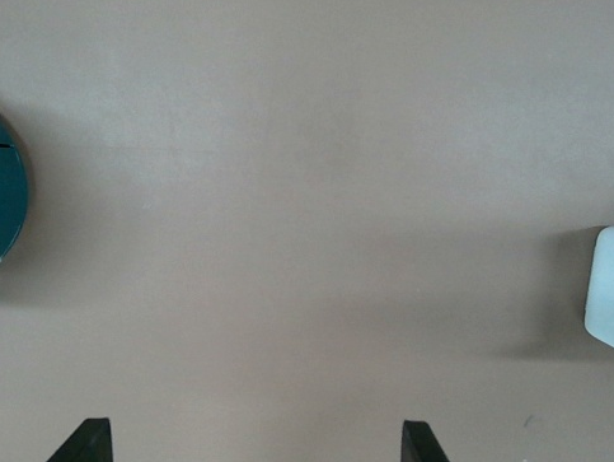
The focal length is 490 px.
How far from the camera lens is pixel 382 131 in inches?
23.59

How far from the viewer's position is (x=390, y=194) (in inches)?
23.94

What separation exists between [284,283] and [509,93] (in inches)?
13.81

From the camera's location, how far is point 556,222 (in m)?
0.622

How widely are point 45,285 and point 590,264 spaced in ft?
2.253

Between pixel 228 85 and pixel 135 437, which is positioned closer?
pixel 228 85

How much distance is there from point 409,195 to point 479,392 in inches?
10.93

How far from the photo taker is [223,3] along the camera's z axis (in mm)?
574

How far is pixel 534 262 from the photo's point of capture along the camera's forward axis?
24.67 inches

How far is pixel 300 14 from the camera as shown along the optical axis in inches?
22.84

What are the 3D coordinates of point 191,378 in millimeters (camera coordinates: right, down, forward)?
(-150, 191, 621)

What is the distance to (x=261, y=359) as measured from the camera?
623 mm

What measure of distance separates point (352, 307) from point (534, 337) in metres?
0.241

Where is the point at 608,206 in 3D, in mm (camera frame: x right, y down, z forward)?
(372, -29, 623)

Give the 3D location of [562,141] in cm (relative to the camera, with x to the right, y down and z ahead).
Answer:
(30.8, -10.6, 61.2)

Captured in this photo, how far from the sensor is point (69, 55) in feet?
1.876

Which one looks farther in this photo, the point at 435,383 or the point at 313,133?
the point at 435,383

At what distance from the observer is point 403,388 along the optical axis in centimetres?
63.7

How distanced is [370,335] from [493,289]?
166 millimetres

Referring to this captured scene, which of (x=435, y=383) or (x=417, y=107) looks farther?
(x=435, y=383)

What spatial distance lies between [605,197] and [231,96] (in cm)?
47.2
